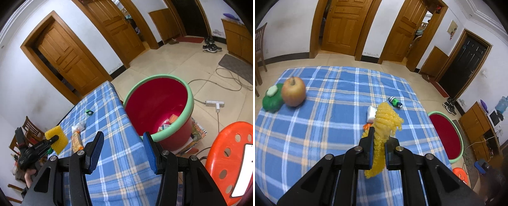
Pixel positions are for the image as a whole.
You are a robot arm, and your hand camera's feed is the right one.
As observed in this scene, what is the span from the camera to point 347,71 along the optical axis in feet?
1.066

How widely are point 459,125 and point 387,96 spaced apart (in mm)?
1930

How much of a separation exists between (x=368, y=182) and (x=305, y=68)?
0.392 m

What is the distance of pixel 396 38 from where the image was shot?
175.9 centimetres

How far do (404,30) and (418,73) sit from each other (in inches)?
46.84

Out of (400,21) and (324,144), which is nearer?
(324,144)

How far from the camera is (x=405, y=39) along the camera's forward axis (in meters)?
1.879

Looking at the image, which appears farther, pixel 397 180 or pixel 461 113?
pixel 461 113

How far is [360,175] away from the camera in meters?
0.136

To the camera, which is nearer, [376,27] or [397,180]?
[397,180]

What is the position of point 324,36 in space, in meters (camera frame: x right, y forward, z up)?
(-1.116, 1.354, 1.369)

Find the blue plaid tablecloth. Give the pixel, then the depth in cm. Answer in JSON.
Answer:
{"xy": [326, 130], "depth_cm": 17.2}

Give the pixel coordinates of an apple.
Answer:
[293, 91]

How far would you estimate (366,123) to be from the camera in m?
0.219

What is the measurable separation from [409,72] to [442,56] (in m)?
1.083

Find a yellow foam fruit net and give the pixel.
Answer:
[384, 120]

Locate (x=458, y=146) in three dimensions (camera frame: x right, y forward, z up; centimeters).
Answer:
(35.4, 30.7, -19.0)

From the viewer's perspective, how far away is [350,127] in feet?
0.644

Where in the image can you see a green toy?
(272, 98)

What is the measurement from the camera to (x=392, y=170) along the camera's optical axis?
6.31 inches

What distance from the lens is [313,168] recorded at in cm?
4.7
